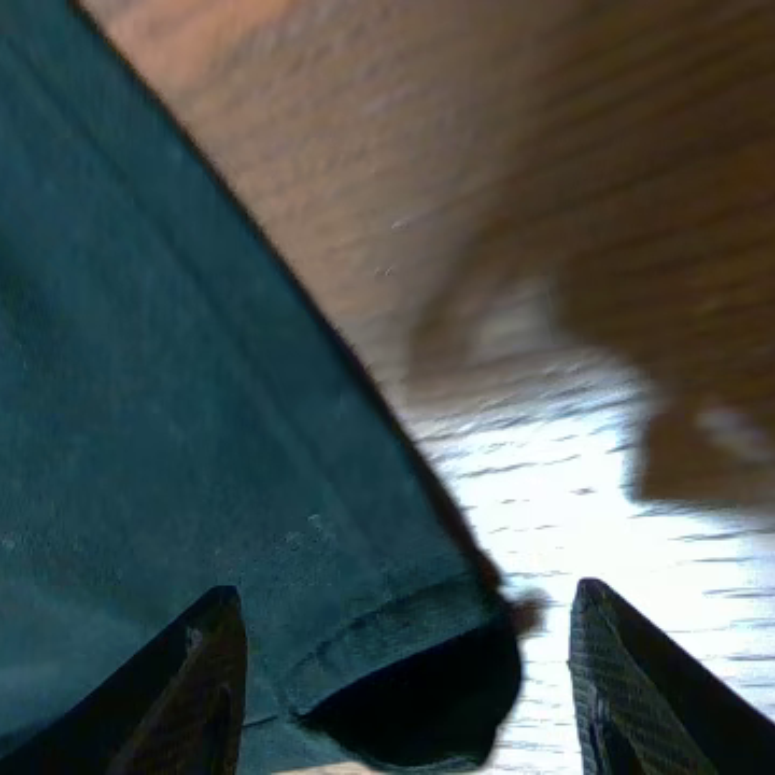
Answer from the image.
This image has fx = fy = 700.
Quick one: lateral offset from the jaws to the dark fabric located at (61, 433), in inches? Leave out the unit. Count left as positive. 3.2
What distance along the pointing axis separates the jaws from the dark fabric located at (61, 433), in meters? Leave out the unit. 0.073
